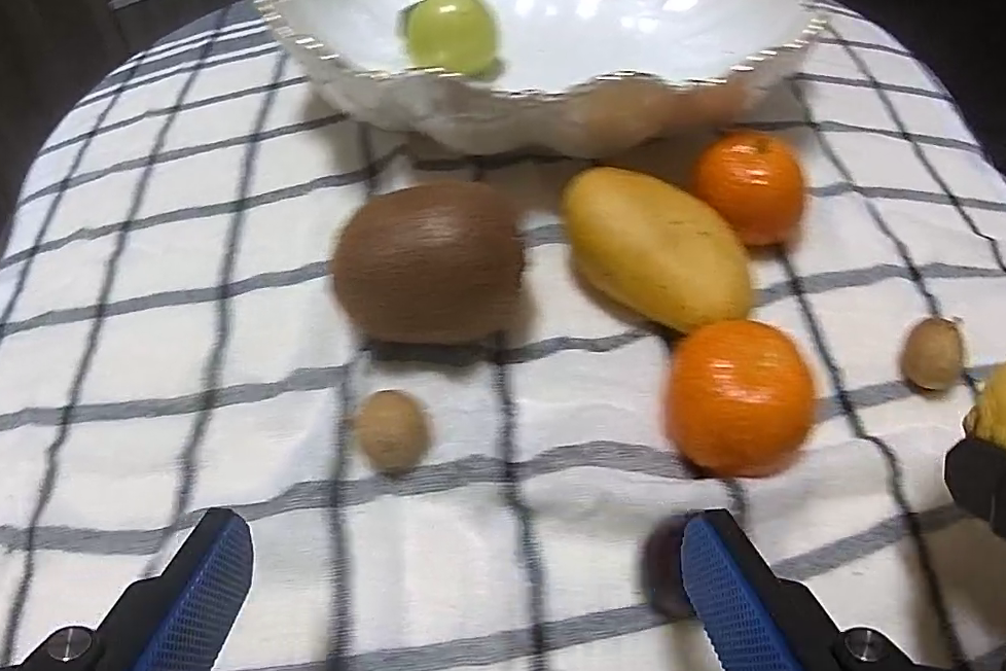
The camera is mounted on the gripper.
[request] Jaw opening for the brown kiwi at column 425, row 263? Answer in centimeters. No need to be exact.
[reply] 6 centimeters
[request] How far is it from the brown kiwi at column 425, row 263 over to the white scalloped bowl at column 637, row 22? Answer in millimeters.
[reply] 261 millimeters
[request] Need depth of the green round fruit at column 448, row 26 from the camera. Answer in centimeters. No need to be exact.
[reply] 28 centimeters
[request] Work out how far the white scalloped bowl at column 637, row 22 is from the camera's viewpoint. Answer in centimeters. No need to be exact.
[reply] 34 centimeters
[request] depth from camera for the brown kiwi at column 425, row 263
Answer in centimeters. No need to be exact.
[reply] 18 centimeters
